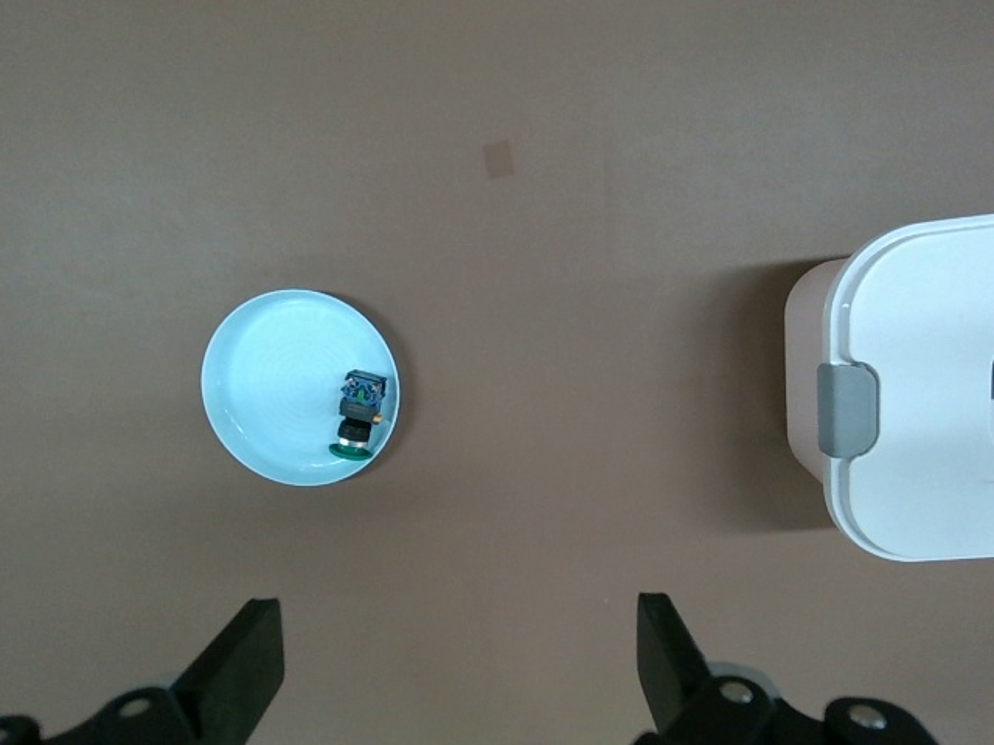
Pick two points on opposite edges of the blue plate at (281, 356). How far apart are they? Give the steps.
Real span ≈ 18.3 cm
Edge pixels: (301, 291), (301, 485)
Apparent span = 485 - 291 = 194 px
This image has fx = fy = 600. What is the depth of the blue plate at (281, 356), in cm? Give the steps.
Distance = focal length × real span / apparent span = 600 × 18.3 / 194 = 56.6 cm
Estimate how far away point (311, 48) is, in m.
0.520
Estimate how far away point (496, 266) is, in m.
0.546
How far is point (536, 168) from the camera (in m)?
0.530
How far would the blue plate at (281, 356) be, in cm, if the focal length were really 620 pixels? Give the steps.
Distance = focal length × real span / apparent span = 620 × 18.3 / 194 = 58.5 cm
